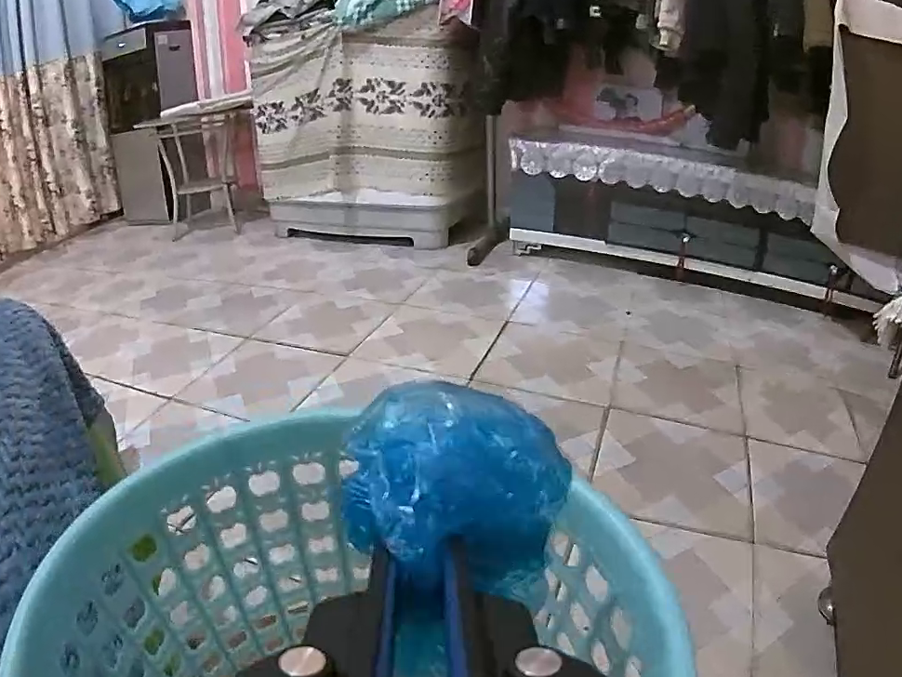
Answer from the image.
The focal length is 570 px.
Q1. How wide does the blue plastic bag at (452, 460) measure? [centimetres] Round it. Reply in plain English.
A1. The blue plastic bag at (452, 460) is roughly 5cm across.

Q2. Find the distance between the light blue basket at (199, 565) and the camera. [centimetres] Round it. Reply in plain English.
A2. Along the camera's viewing axis, the light blue basket at (199, 565) is 27cm out.

